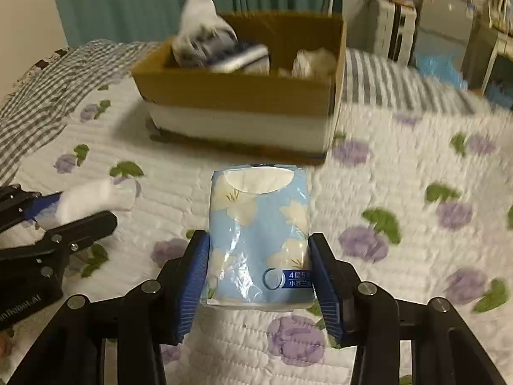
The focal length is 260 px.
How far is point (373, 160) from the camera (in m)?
0.28
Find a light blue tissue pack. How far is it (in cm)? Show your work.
Location: (258, 257)
Endpoints: (210, 238), (307, 238)
Apparent size = 307 - 210 = 97 px
Physical size ≈ 4.3 cm
Depth = focal length · physical size / apparent size = 260 · 4.3 / 97 = 11.5 cm
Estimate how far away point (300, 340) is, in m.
0.17
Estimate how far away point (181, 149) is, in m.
0.32
